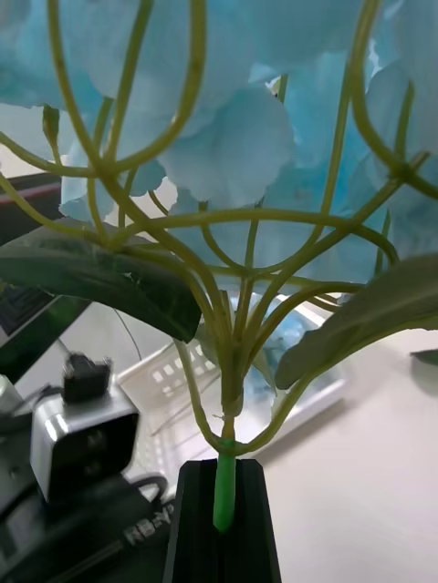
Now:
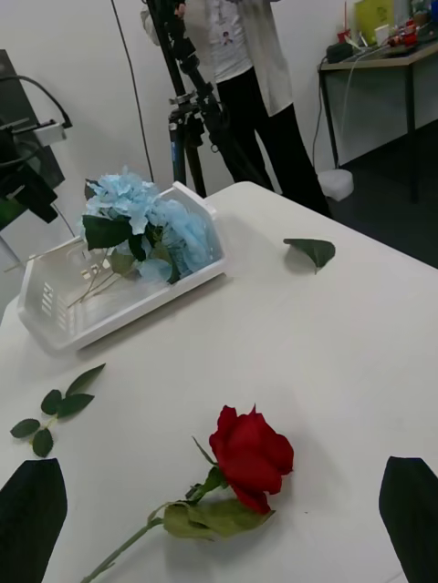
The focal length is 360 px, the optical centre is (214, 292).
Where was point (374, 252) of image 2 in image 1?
out of view
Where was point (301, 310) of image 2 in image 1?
out of view
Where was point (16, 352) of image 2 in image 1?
hidden
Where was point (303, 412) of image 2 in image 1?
out of view
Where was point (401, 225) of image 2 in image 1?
out of view
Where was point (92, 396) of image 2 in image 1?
out of view
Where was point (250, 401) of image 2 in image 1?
out of view
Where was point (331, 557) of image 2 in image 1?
out of view
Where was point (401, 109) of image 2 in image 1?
out of view
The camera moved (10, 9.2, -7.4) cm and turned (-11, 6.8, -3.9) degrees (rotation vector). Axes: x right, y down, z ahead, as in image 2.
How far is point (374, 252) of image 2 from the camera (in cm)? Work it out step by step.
In image 1: out of view, so can't triangulate
Depth by eye ≈ 56.0 cm
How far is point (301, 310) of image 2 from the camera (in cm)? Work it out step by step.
In image 1: out of view, so can't triangulate
Depth by eye ≈ 51.6 cm
